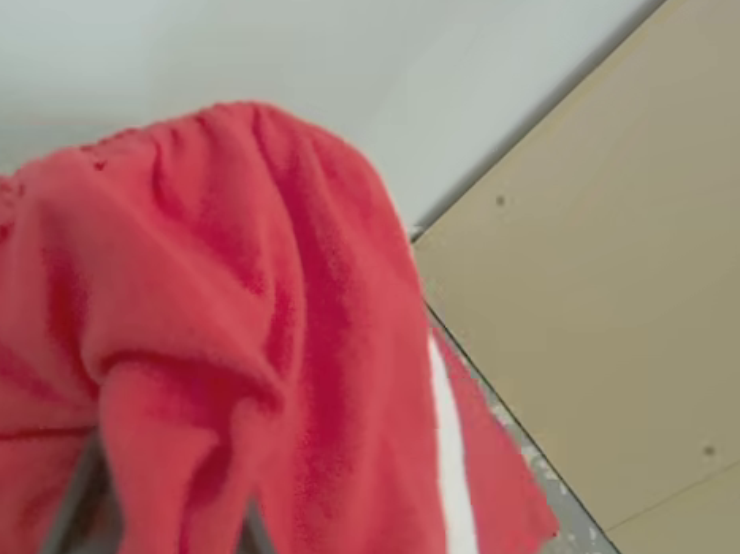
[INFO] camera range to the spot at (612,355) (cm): 104
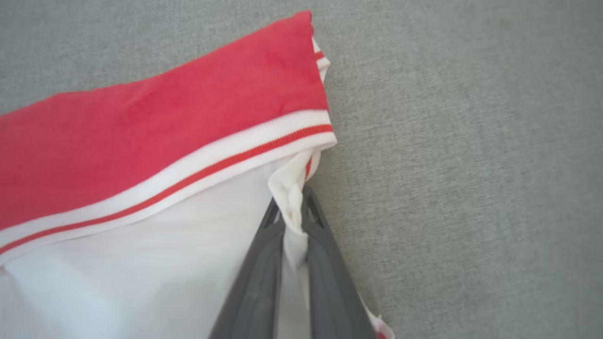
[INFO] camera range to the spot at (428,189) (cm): 11
